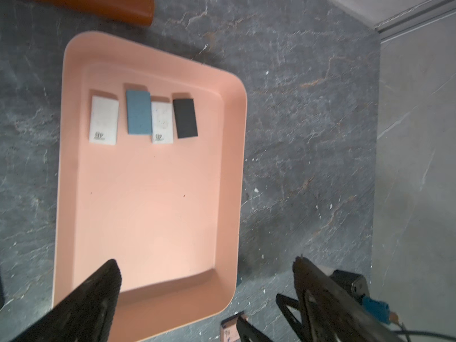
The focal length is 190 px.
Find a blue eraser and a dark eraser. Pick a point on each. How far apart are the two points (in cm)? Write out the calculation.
Blue eraser: pixel (138, 99), depth ≈ 20.6 cm
Dark eraser: pixel (184, 108), depth ≈ 23.0 cm
Gap across the image ≈ 4.6 cm
Depth gap = 23.0 - 20.6 = 2.4 cm
Distance = √(gap across the image² + depth gap²) = √(4.6² + 2.4²) = 5.2 cm
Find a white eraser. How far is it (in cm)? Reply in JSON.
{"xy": [104, 111], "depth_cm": 19.3}
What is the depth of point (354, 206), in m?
0.435
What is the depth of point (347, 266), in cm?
43.2
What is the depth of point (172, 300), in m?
0.222
